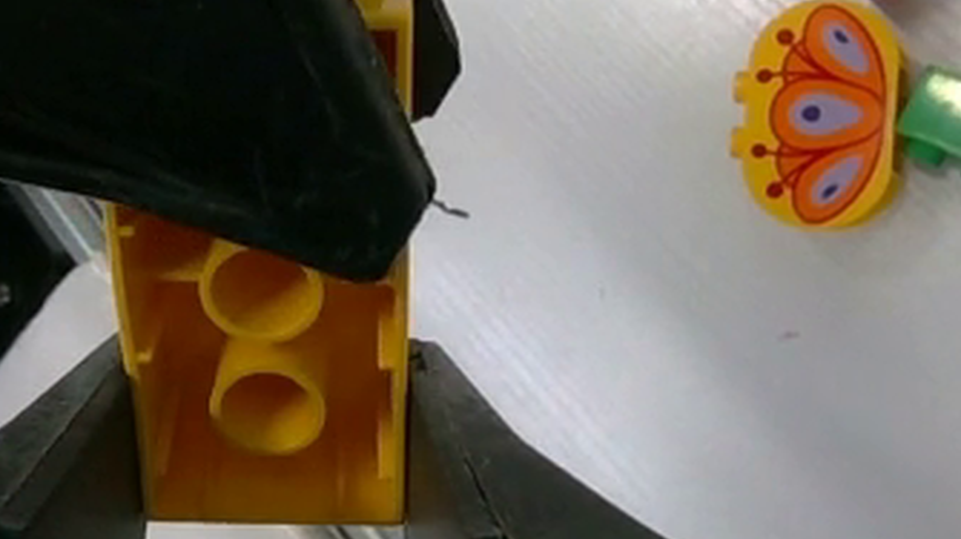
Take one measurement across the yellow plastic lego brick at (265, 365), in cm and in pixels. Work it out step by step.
True size ≈ 3.1 cm
Opposite edges: (127, 365), (405, 365)
Apparent size = 405 - 127 = 278 px
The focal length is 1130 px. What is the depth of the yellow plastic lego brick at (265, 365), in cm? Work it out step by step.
Distance from the camera = focal length × true size / apparent size = 1130 × 3.1 / 278 = 12.6 cm
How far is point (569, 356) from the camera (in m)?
0.373
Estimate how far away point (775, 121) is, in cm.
31.0
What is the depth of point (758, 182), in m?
0.313
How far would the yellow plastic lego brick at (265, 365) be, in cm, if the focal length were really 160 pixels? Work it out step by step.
Distance from the camera = focal length × true size / apparent size = 160 × 3.1 / 278 = 1.8 cm
